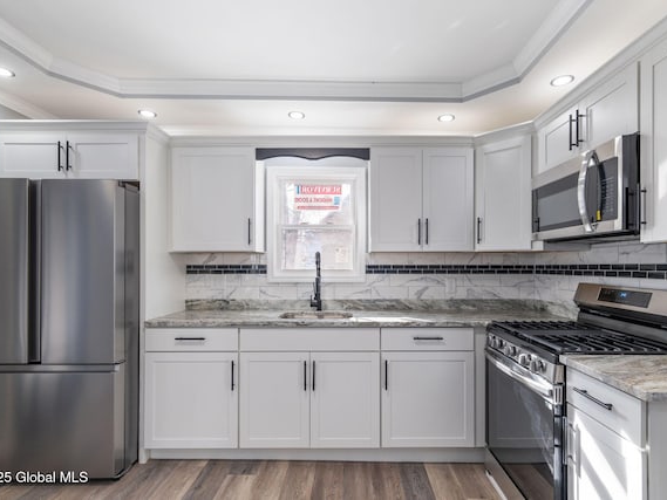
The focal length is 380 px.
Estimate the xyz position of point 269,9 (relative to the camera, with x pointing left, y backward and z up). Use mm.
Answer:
(323, -1917, 1209)

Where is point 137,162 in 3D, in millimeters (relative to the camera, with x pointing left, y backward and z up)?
(1285, -2528, 578)

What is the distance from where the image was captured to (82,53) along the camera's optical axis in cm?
233

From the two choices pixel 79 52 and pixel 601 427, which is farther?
pixel 79 52

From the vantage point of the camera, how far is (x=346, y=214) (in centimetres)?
313

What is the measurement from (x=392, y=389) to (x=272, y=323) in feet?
2.89

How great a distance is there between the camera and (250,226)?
111 inches

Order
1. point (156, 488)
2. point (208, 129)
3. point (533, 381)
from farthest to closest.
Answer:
point (208, 129)
point (156, 488)
point (533, 381)

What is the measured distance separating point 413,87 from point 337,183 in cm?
93

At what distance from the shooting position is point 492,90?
246 centimetres

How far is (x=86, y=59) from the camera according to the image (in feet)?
7.85

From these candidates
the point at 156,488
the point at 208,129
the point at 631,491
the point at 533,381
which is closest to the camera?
the point at 631,491

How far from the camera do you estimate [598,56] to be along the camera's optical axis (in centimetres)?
206

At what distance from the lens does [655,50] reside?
1.49 m

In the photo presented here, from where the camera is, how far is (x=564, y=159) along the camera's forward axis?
7.05ft

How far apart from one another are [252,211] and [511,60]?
1.99m

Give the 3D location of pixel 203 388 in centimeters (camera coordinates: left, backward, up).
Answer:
(84, -249, -90)

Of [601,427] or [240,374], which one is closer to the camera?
[601,427]

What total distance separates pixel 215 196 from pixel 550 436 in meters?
2.50

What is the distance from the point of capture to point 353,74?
8.26 feet

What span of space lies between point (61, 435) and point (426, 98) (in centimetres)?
311

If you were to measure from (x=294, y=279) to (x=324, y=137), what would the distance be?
114 cm
